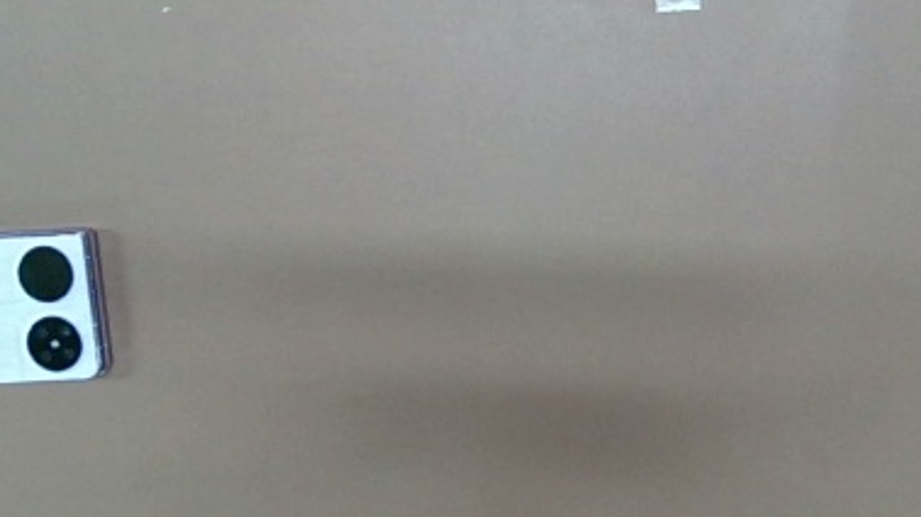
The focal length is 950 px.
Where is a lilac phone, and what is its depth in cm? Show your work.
Pixel: (32, 306)
Opposite edges: (25, 235), (40, 380)
Size in pixels = √((40 - 25)² + (380 - 235)²) = 146 px
Physical size ≈ 8.3 cm
Distance from the camera = focal length · physical size / size in pixels = 950 · 8.3 / 146 = 54.0 cm
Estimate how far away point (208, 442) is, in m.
0.547
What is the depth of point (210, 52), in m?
0.516
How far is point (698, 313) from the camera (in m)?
0.529
